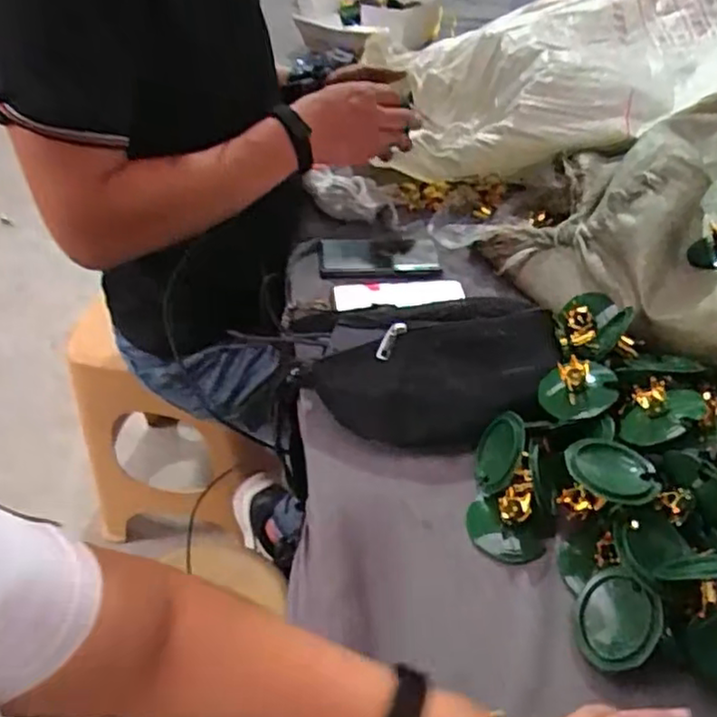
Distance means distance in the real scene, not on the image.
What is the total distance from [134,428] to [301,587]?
3.520 ft

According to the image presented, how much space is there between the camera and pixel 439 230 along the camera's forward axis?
912 millimetres

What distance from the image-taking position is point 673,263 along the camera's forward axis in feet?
2.256

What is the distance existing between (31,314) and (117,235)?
158.0 cm

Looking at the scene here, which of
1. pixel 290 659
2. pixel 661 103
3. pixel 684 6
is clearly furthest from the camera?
pixel 684 6

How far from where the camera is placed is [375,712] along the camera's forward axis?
36.8 centimetres

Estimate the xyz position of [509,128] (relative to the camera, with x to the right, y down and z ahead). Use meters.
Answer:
(0.213, -0.325, 0.922)

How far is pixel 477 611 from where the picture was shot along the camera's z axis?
1.744ft

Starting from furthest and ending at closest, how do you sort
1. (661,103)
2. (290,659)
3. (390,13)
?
(390,13) > (661,103) > (290,659)

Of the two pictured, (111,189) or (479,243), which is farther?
(479,243)

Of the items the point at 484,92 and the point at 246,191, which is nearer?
the point at 246,191

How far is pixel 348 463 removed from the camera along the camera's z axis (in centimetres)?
63.6

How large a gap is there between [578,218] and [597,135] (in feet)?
0.524

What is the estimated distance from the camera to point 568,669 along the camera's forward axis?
0.501 metres

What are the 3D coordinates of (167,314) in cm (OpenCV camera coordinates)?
(-23.8, -5.5, 85.8)

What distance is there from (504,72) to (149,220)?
62.9 centimetres

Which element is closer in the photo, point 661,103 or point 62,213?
point 62,213

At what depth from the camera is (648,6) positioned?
3.618 ft

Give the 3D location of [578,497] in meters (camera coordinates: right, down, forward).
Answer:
(0.191, 0.121, 0.559)

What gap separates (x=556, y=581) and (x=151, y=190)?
1.692 ft

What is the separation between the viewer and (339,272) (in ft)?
2.804

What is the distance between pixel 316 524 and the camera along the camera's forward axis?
23.58 inches

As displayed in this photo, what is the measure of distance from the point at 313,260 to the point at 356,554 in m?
0.428
